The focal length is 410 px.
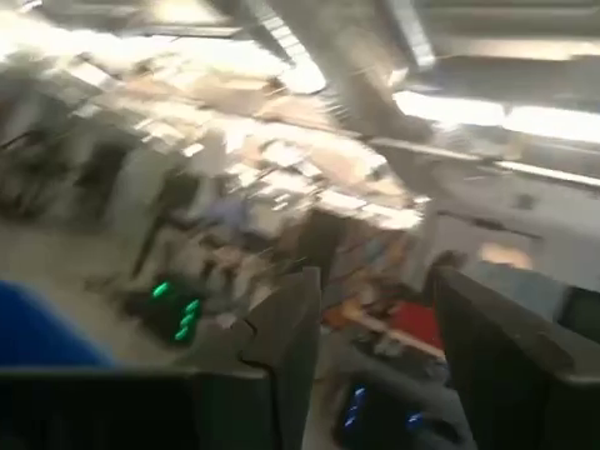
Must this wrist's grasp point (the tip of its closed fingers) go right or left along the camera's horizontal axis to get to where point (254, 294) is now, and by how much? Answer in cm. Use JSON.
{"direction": "left", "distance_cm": 40.2}

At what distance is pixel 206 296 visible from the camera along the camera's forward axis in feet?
11.49

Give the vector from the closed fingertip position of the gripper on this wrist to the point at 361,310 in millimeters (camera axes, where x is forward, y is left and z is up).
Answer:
(2967, -462, -641)

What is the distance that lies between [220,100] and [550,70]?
3256mm

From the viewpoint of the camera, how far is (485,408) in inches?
2.82

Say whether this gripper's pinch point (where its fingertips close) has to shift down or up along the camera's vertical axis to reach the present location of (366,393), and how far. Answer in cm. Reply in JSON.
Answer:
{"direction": "down", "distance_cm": 110.2}

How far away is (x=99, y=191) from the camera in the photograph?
15.755 ft

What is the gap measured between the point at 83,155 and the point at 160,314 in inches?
95.82

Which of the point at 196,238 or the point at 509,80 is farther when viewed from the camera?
the point at 196,238

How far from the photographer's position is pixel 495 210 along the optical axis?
4.09 metres

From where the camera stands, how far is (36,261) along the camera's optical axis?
3.98 metres

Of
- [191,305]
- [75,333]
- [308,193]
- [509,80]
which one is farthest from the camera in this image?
[308,193]

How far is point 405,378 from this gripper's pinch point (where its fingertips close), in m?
3.03

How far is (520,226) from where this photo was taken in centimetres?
393.2

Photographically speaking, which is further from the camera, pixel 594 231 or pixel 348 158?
pixel 348 158

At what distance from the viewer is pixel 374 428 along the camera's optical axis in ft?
8.33

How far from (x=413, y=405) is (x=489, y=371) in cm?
275.3

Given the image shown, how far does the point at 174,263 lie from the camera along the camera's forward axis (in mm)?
3853

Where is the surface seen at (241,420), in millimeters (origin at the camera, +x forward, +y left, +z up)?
(61, 9, -30)

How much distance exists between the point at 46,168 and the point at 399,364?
4.40 meters

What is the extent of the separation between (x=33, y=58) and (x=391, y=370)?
5085mm

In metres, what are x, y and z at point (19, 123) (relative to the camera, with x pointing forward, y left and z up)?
(4.763, 3.177, 1.159)

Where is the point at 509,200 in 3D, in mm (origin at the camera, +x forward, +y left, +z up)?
(4045, -2196, 256)

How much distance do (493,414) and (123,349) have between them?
3.23 metres

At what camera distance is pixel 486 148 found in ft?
12.75

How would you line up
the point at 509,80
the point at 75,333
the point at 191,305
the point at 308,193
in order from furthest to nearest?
1. the point at 308,193
2. the point at 191,305
3. the point at 509,80
4. the point at 75,333
